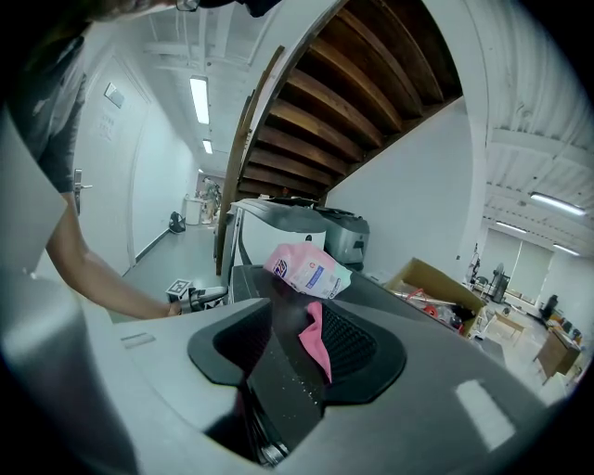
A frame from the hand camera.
Work out how far the spot at pixel (257, 161) is from the camera's viewpoint. Roughly is fine.
Answer: Looks like 1.3m.
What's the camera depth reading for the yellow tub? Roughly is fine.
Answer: No yellow tub in view, so I can't say.
what is distance of the spot at pixel (195, 233) to the camera
Roughly is fine.
Answer: 3.0m or so.
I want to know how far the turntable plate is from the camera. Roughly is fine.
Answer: I don't see any turntable plate in this image.
Estimate the distance from the camera to the pink cloth. Roughly is fine.
Answer: Somewhere near 0.2m.
